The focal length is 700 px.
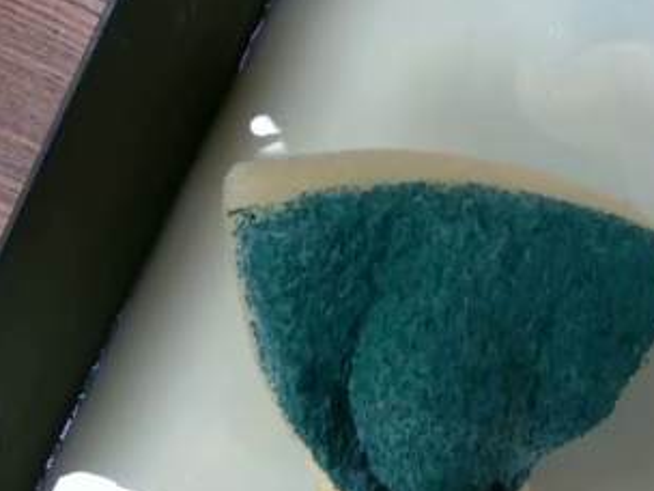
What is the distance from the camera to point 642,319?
0.095 metres

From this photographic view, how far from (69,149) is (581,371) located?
0.083 metres

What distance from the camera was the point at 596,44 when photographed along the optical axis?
132 mm

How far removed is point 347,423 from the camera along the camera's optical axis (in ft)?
0.302

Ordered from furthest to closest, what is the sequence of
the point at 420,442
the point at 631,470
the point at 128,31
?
the point at 631,470, the point at 128,31, the point at 420,442

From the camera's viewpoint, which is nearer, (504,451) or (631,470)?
(504,451)

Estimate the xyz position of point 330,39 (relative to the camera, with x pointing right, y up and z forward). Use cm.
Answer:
(0.1, 4.1, 14.3)

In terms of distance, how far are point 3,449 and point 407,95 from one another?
0.332 feet

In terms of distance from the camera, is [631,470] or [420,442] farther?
[631,470]

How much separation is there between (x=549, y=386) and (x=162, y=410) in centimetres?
9.1

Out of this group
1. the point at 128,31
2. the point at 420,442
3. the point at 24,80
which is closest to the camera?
the point at 420,442

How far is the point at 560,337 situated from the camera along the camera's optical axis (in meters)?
0.091

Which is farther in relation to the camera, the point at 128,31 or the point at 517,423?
the point at 128,31

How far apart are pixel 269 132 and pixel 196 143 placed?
15 millimetres

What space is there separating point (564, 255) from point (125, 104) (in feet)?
0.243

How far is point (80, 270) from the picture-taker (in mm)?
133

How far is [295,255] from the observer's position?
0.089m

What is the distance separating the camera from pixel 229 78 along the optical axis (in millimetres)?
145

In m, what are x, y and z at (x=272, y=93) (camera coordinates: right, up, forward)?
(-0.010, 0.030, 0.145)

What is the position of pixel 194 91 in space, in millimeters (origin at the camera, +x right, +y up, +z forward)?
(-24, 28, 136)

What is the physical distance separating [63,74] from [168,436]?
0.256 ft

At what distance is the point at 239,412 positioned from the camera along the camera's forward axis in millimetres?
150

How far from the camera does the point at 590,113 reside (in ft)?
0.437
